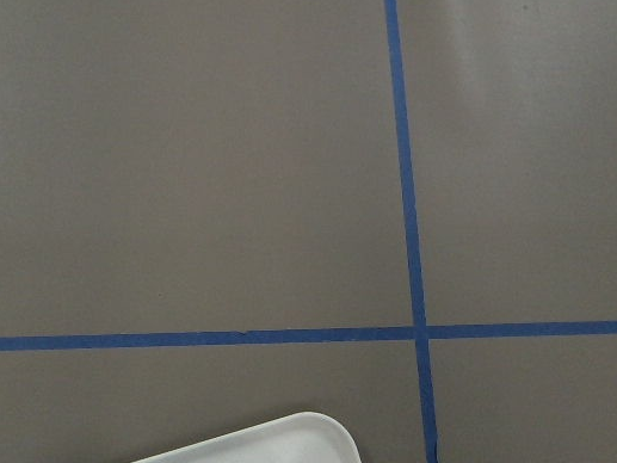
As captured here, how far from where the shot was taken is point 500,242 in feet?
1.449

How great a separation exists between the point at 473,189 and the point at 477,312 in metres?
0.099

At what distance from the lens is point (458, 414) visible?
15.84 inches

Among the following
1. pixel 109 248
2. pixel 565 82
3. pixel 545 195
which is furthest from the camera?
pixel 565 82

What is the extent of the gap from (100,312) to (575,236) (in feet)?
1.221

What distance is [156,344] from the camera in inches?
15.89

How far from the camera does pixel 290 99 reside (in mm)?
467

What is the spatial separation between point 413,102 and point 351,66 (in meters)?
0.061

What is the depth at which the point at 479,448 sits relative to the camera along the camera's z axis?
39.6cm

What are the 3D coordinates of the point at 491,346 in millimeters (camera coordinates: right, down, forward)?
(136, 86, 418)

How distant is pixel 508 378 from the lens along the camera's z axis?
0.412m

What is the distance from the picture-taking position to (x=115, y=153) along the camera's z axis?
1.461 ft

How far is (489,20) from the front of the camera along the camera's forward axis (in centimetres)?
49.9

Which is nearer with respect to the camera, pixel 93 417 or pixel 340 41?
pixel 93 417

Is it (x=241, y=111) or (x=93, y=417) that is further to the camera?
(x=241, y=111)

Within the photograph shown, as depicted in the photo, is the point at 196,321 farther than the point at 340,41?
No

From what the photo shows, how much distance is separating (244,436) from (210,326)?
0.271 ft

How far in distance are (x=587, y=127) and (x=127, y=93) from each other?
15.10 inches

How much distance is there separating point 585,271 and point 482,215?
3.49 inches

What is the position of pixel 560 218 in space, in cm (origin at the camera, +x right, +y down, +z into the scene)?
(19.9, -1.0, 45.0)

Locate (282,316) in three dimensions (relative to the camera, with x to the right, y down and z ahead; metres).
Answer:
(-0.020, 0.064, 0.415)

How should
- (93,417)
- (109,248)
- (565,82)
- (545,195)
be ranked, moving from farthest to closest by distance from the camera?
(565,82)
(545,195)
(109,248)
(93,417)

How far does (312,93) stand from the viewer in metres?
0.470
